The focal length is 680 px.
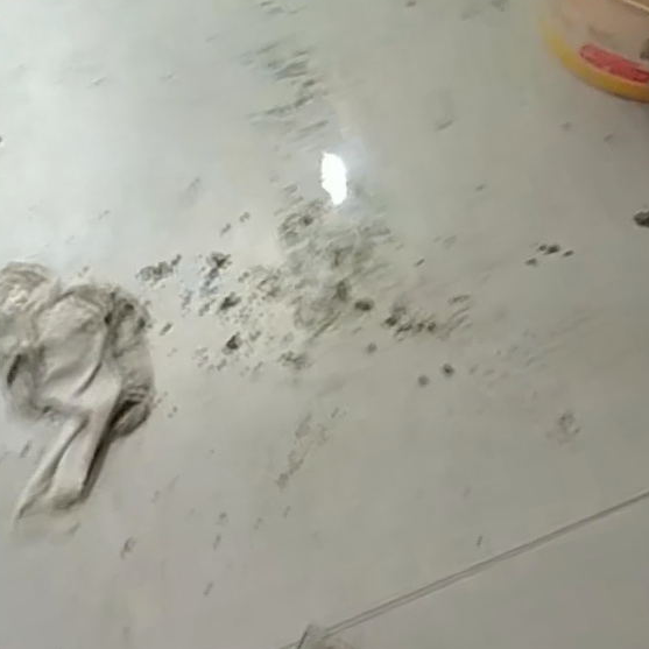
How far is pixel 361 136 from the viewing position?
650 mm

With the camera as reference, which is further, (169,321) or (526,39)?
(526,39)

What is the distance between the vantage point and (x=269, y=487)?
530 millimetres

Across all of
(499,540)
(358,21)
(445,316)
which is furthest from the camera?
(358,21)

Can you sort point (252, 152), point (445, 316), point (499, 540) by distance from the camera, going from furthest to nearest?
point (252, 152), point (445, 316), point (499, 540)

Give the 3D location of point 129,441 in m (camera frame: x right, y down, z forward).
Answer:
(-0.155, 0.093, 0.540)

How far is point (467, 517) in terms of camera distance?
528mm

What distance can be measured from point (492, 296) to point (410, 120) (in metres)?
0.20

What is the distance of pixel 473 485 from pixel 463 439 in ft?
0.12

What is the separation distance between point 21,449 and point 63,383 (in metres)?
0.06

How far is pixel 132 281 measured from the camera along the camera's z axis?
595mm

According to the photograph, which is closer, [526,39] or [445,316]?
[445,316]

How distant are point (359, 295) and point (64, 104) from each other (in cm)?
36.8

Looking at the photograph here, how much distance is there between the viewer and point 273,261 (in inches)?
23.83

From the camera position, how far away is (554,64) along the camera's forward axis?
649mm

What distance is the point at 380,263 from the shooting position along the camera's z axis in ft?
1.97

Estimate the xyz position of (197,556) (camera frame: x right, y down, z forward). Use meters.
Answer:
(-0.095, 0.173, 0.511)

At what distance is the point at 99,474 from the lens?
1.734 feet

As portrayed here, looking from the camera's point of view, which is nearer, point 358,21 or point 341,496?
point 341,496

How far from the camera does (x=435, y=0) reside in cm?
71.4

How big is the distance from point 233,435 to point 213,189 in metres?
0.24

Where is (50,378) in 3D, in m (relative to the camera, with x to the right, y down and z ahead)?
(-0.222, 0.043, 0.546)

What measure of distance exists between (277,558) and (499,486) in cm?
17.8
